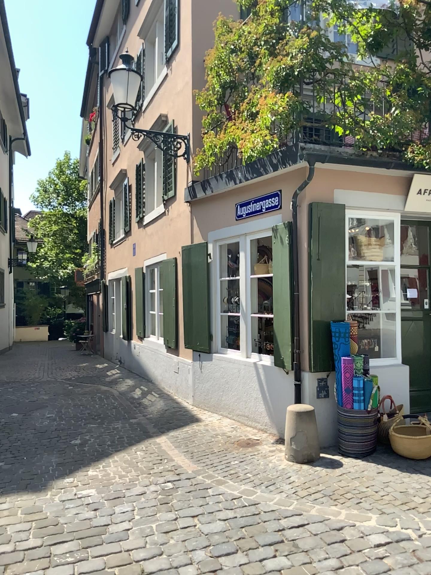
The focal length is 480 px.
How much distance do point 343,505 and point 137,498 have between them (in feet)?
5.13

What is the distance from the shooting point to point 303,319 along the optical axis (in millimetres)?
4891

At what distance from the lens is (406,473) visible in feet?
13.4

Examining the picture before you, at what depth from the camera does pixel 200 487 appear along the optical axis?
12.7 ft

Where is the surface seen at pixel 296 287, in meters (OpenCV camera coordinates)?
(0.82, 0.02, 4.90)

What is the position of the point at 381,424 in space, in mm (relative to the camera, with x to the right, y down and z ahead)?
(1576, 1322, 4559)

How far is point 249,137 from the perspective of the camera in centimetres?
483

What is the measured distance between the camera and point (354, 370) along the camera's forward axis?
180 inches

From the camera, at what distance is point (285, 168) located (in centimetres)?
497

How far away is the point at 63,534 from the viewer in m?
3.22

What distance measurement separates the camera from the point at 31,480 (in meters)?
4.22

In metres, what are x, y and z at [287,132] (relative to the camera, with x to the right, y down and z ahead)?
(0.73, -1.58, 4.92)

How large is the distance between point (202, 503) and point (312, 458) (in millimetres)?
1264

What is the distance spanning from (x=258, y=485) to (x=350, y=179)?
3119mm

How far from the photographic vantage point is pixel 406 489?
373 cm
